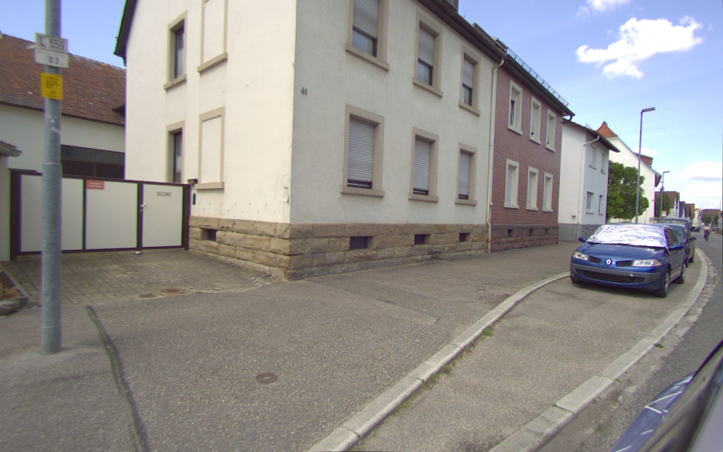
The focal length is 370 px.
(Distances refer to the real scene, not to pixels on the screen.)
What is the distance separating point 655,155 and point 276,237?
206 feet

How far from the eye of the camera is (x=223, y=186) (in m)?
8.70

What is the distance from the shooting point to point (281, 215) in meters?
7.26

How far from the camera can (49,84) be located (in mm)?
3187

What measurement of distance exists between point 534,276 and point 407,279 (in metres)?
3.40

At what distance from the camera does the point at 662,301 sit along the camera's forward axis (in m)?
7.08

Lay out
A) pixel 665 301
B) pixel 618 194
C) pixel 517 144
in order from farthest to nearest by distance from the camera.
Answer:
pixel 618 194, pixel 517 144, pixel 665 301

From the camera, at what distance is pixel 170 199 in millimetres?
9636

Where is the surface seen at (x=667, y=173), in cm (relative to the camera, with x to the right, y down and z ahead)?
(4125, -622, 4961)

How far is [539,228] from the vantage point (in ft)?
57.2

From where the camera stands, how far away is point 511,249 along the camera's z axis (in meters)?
14.8

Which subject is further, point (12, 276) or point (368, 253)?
point (368, 253)

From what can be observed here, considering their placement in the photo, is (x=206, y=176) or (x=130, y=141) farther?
(x=130, y=141)

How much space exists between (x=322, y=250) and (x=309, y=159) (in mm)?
1775

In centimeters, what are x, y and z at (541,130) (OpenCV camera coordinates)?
(851, -407, 1724)

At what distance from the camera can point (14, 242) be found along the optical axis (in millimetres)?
7435

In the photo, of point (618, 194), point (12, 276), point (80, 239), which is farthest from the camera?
point (618, 194)

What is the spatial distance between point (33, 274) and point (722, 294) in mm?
13503

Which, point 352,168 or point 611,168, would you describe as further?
point 611,168

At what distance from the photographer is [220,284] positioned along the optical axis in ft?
21.9

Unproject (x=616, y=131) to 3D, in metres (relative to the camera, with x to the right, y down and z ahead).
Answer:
(37.15, -12.37, 53.32)

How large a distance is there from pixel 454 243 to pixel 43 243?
1028 cm

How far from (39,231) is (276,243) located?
16.6 ft
